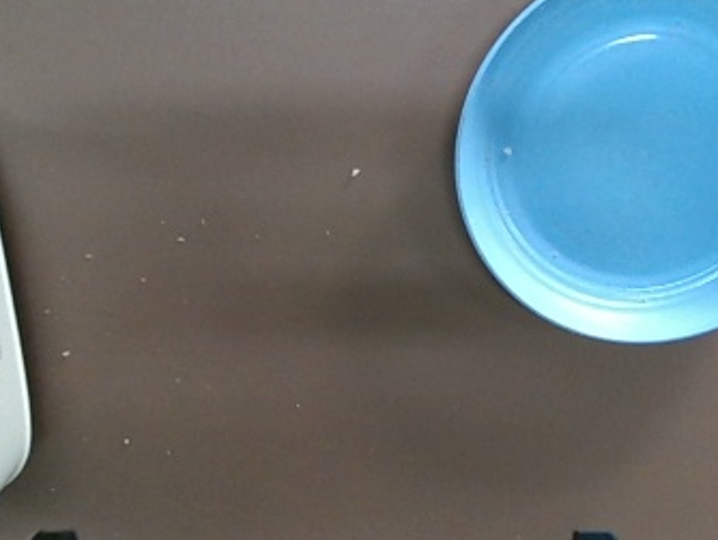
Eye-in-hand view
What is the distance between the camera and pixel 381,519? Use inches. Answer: about 20.3 inches
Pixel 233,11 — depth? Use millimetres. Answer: about 418 millimetres
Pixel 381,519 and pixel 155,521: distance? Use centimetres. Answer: about 14.0 centimetres
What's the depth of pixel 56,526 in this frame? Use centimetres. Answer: about 52.9 centimetres
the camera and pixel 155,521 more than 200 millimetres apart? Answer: yes
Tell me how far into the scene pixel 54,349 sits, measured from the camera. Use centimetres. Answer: about 48.7 centimetres
